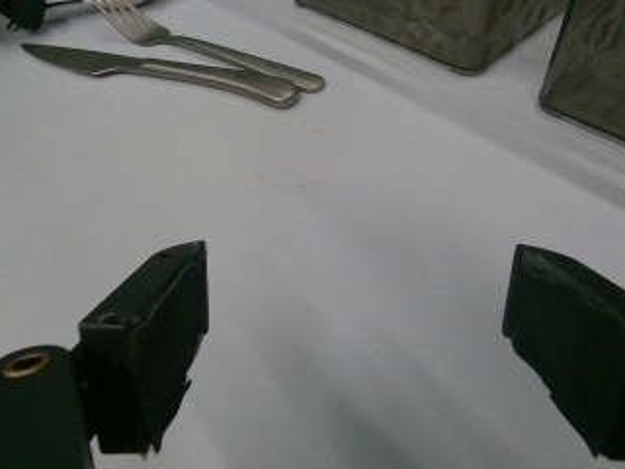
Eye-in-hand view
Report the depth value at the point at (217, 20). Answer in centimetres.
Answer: 29.1
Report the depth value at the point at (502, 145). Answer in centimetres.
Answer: 18.1
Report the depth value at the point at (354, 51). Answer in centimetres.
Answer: 24.2
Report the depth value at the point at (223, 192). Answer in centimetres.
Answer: 19.0
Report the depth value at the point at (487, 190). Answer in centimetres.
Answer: 16.7
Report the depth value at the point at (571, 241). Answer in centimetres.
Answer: 14.8
